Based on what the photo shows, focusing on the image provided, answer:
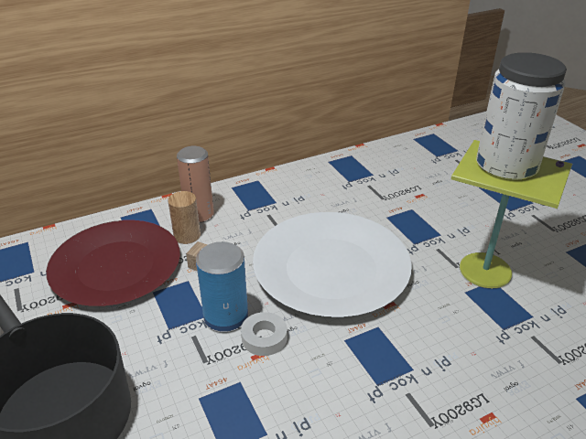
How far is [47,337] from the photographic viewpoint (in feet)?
2.454

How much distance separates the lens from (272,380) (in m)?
0.766

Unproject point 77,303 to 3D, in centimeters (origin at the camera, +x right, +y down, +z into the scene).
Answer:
(-32.2, 12.5, 85.7)

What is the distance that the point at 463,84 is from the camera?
286.1 cm

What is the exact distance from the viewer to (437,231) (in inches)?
40.20

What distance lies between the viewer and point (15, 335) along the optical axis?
2.351 ft

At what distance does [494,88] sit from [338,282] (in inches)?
14.54

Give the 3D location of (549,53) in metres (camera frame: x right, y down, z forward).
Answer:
(1.366, -0.884, 3.055)

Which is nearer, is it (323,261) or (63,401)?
(63,401)

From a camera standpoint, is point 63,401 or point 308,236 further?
point 308,236

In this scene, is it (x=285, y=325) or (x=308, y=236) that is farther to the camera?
(x=308, y=236)

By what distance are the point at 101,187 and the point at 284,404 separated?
826mm

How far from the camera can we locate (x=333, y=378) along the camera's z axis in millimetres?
769

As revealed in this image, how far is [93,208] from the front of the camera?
138.1 centimetres

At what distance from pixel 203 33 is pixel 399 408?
90.5 centimetres

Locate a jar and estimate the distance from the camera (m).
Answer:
(520, 114), 0.733 m

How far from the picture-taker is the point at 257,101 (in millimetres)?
1423

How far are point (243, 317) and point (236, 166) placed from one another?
732 mm
